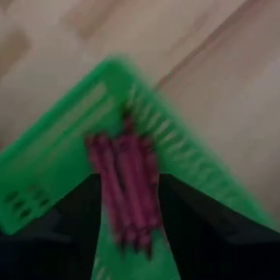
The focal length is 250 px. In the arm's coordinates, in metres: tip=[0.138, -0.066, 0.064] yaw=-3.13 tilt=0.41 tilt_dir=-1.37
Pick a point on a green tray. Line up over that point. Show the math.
Green tray: at (61, 148)
Where the gripper would land: (131, 174)
Gap right in the image ≈ -0.050 m
Gap up in the image ≈ 0.020 m
Image right, in the arm's axes = (cos(yaw), sin(yaw)) = (cos(-3.13), sin(-3.13)) = (-1.000, -0.012)
Image up, in the arm's axes = (-sin(yaw), cos(yaw)) = (0.012, -1.000)
Move = gap right × image right + gap up × image up = -0.050 × (-1.000, -0.012) + 0.020 × (0.012, -1.000) = (0.050, -0.019) m
Target = tip + move = (0.138, -0.066) + (0.050, -0.019) = (0.188, -0.085) m
Distance to move = √(0.050² + (-0.019)²) = 0.053 m
Lined up already (within 0.02 m)? 0.053 ≥ 0.02, so no
